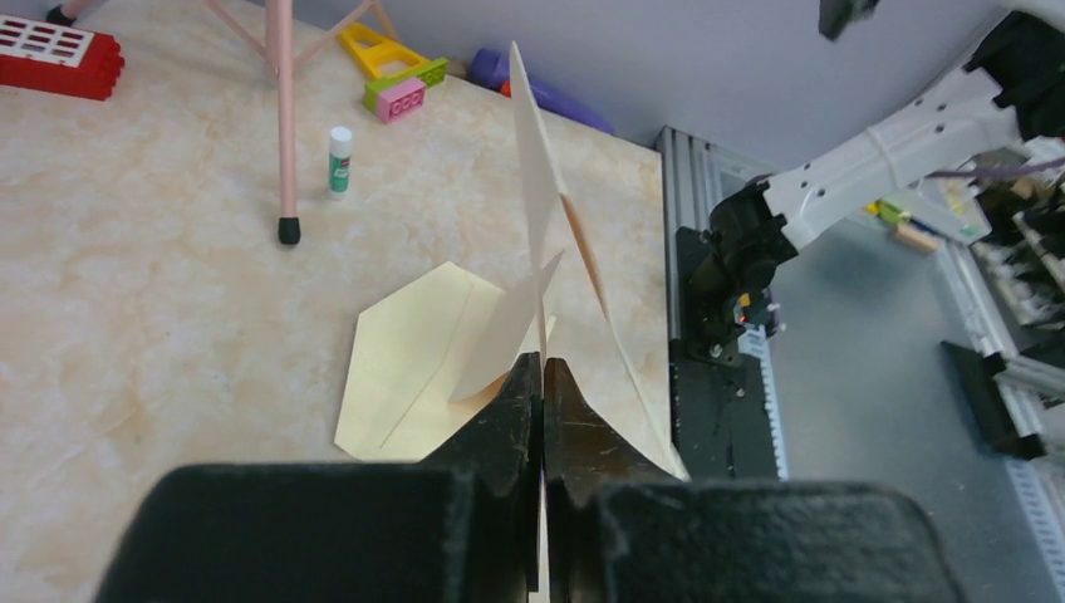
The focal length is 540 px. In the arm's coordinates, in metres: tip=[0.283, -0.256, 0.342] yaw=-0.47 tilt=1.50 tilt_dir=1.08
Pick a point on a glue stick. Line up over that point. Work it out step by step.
Glue stick: pixel (338, 135)
Spot straight below the gripper: (420, 574)
Gap right in the image ≈ -0.131 m
Gap up in the image ≈ 0.349 m
Image right, in the arm's axes = (cos(yaw), sin(yaw)) = (cos(-0.47), sin(-0.47)) = (0.892, -0.453)
Image up, in the arm's axes = (-sin(yaw), cos(yaw)) = (0.453, 0.892)
Move = gap right × image right + gap up × image up = -0.131 × (0.892, -0.453) + 0.349 × (0.453, 0.892) = (0.041, 0.371) m
Target = tip + move = (0.283, -0.256) + (0.041, 0.371) = (0.324, 0.115) m
Length of the move = √(0.041² + 0.371²) = 0.373 m
Lined up to begin with (within 0.02 m)? 0.373 ≥ 0.02, so no
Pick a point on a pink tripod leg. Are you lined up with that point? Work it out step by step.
Pink tripod leg: pixel (290, 219)
Spot straight below the gripper: (420, 574)
Gap right in the image ≈ -0.162 m
Gap up in the image ≈ 0.286 m
Image right, in the arm's axes = (cos(yaw), sin(yaw)) = (cos(-0.47), sin(-0.47)) = (0.892, -0.453)
Image up, in the arm's axes = (-sin(yaw), cos(yaw)) = (0.453, 0.892)
Move = gap right × image right + gap up × image up = -0.162 × (0.892, -0.453) + 0.286 × (0.453, 0.892) = (-0.015, 0.328) m
Target = tip + move = (0.283, -0.256) + (-0.015, 0.328) = (0.268, 0.072) m
Length of the move = √((-0.015)² + 0.328²) = 0.328 m
Lined up (within 0.02 m)? 0.328 ≥ 0.02, so no
